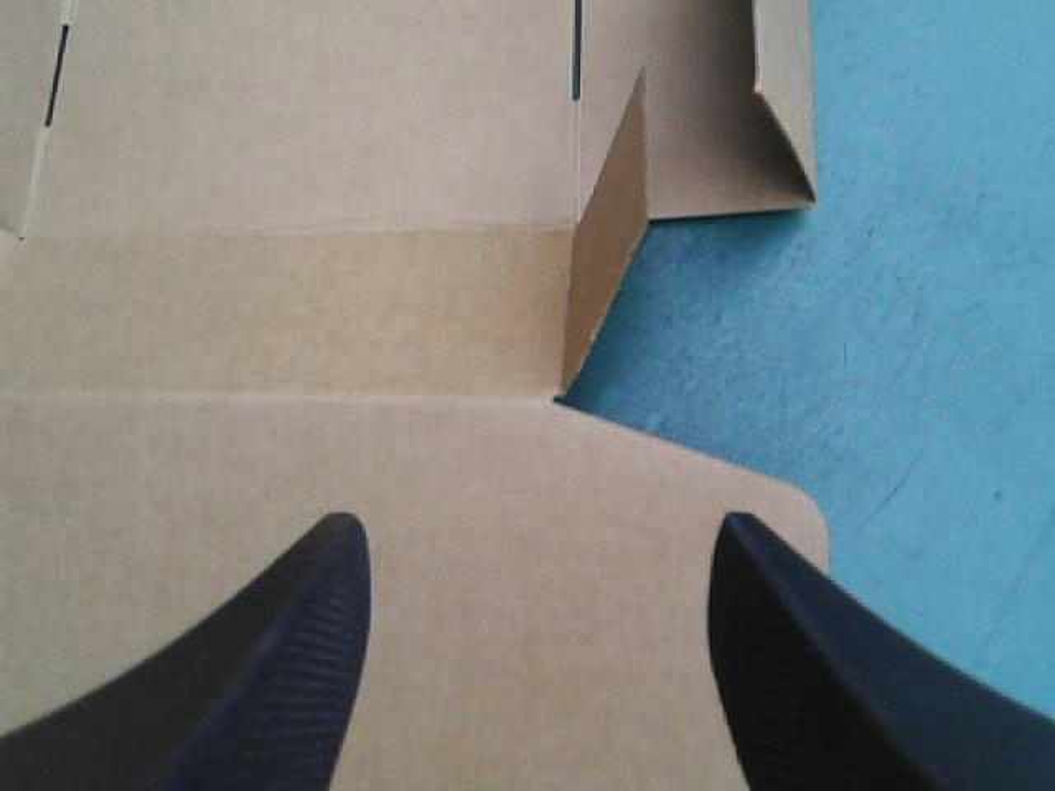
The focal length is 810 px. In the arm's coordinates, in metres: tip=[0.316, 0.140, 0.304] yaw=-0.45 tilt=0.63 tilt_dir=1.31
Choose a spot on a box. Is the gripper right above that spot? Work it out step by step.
Box: at (297, 313)
Going straight down, the gripper lands at: (597, 571)
Offset right in the image ≈ -0.132 m
Offset up in the image ≈ 0.108 m
Image right, in the arm's axes = (cos(yaw), sin(yaw)) = (cos(-0.45), sin(-0.45)) = (0.900, -0.435)
Image up, in the arm's axes = (-sin(yaw), cos(yaw)) = (0.435, 0.900)
Move = offset right × image right + offset up × image up = -0.132 × (0.900, -0.435) + 0.108 × (0.435, 0.900) = (-0.072, 0.155) m
New position = tip + move = (0.316, 0.140) + (-0.072, 0.155) = (0.244, 0.295) m
Distance to move = √((-0.072)² + 0.155²) = 0.171 m
Lined up (within 0.02 m)? 0.171 ≥ 0.02, so no
